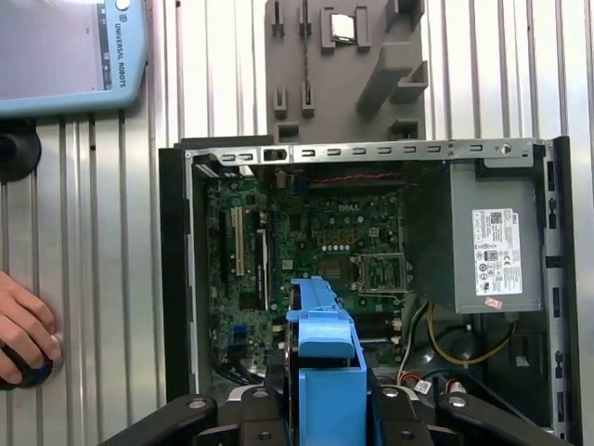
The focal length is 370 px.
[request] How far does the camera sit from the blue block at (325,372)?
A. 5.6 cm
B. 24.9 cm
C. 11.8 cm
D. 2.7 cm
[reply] C.
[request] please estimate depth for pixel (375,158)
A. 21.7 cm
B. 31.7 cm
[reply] B.
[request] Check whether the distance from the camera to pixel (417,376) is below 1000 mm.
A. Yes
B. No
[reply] A.
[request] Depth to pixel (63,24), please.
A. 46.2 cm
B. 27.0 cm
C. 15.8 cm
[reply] A.
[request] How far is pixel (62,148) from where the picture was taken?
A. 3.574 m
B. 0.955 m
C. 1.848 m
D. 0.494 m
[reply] D.
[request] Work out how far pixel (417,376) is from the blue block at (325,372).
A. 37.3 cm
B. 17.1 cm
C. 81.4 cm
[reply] A.
